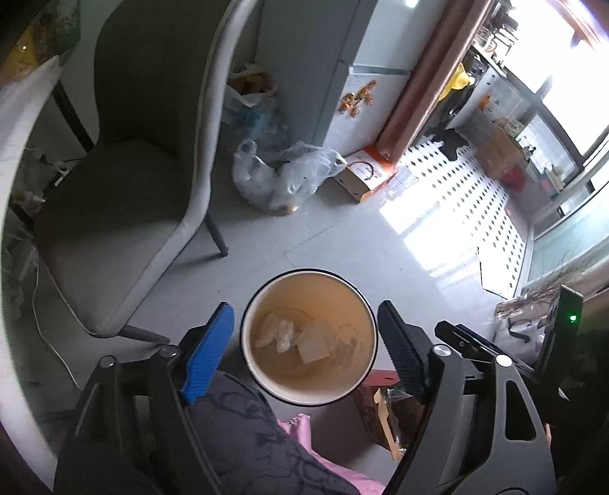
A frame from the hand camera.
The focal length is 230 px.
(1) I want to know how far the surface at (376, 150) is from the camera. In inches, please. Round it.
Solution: Approximately 43in.
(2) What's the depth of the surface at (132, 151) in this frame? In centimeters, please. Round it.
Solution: Looks like 41cm.
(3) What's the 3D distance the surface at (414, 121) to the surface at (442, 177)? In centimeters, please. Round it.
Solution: ~64cm
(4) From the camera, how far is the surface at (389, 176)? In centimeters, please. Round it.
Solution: Approximately 103cm.
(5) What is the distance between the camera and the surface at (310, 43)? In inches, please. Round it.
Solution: The camera is 22in from the surface at (310, 43).
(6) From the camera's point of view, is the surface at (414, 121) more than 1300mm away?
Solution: Nope.
